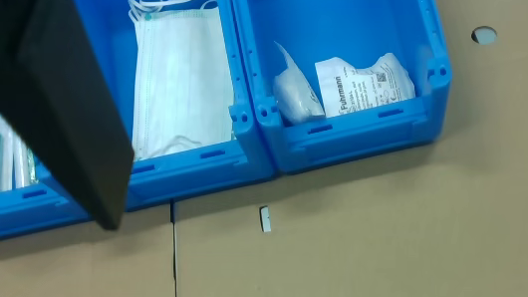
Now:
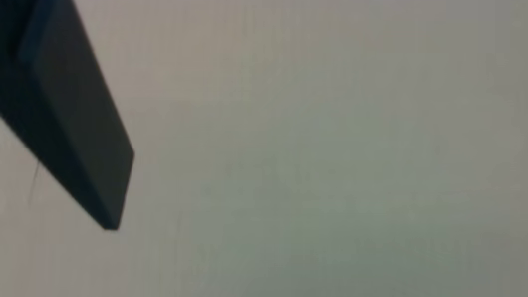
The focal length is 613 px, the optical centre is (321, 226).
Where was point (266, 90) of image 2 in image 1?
out of view
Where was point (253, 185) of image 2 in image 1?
out of view
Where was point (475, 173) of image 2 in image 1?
out of view
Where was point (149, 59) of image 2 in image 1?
[332, 292]
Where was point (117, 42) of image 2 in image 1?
[304, 283]
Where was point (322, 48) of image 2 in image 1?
[457, 248]
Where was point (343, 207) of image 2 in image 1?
out of view
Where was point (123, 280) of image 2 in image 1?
out of view
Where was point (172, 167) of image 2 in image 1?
out of view
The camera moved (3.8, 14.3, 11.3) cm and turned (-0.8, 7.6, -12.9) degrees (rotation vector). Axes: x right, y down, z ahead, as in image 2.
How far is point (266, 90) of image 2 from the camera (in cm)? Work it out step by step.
Match in image 1: out of view, so can't triangulate
Depth by eye: about 37.7 cm
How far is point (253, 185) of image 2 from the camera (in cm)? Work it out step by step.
Match in image 1: out of view, so can't triangulate
Depth by eye: about 34.0 cm
